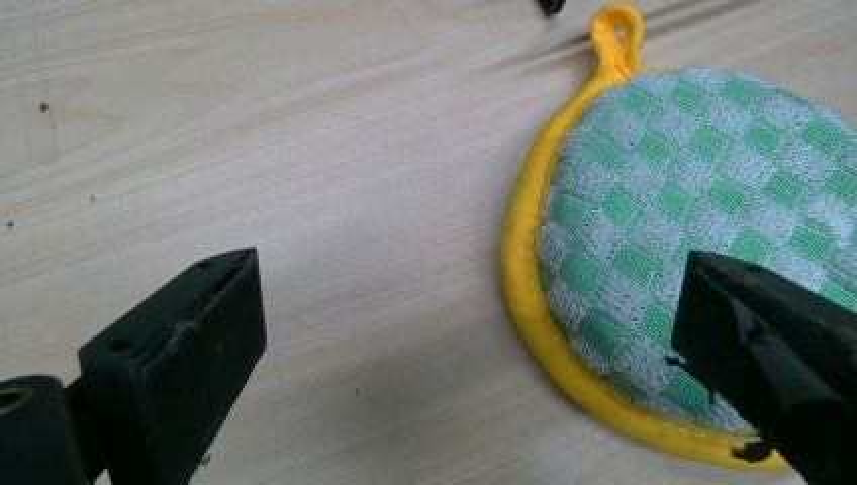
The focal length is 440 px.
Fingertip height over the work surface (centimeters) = 3
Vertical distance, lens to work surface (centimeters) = 14
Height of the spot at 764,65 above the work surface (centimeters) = 0
